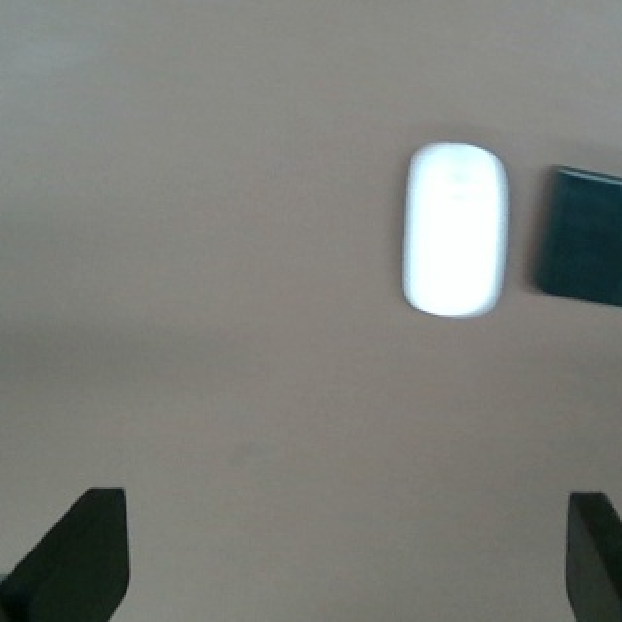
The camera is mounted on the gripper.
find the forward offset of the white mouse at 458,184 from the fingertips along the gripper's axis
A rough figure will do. About 31cm, forward only.
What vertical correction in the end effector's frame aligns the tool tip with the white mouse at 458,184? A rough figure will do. Shift 8cm up.
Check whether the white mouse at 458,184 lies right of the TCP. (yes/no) Yes
